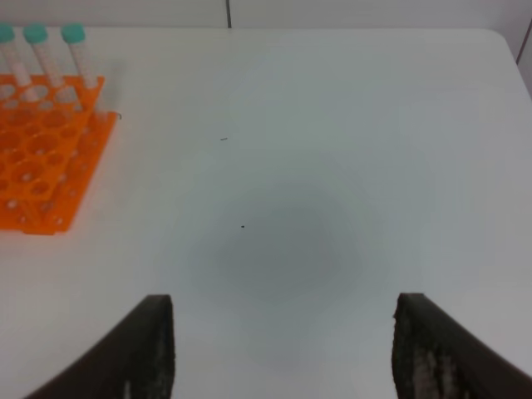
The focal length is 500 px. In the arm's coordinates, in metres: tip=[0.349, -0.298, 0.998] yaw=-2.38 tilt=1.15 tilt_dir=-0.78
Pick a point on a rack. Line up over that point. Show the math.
Rack: at (41, 165)
Spot straight below the gripper: below the picture
Gap right in the picture ≈ -0.195 m
Gap up in the picture ≈ 0.263 m
Picture right, in the arm's axes = (cos(yaw), sin(yaw)) = (cos(-2.38), sin(-2.38)) = (-0.724, -0.690)
Picture up, in the arm's axes = (-sin(yaw), cos(yaw)) = (0.690, -0.724)
Move = gap right × picture right + gap up × picture up = -0.195 × (-0.724, -0.690) + 0.263 × (0.690, -0.724) = (0.323, -0.056) m
Goal = tip + move = (0.349, -0.298) + (0.323, -0.056) = (0.672, -0.354) m
Length of the move = √(0.323² + (-0.056)²) = 0.328 m
Lined up before moving (within 0.02 m)? 0.328 ≥ 0.02, so no
